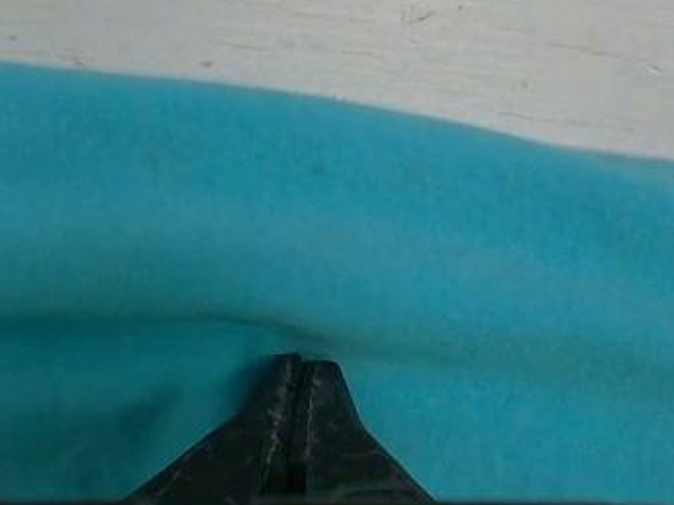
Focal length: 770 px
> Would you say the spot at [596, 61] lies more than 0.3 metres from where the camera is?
No
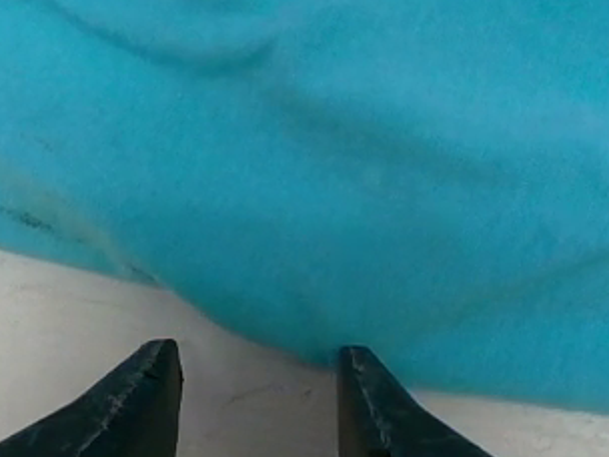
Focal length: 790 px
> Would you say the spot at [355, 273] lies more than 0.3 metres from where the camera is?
No
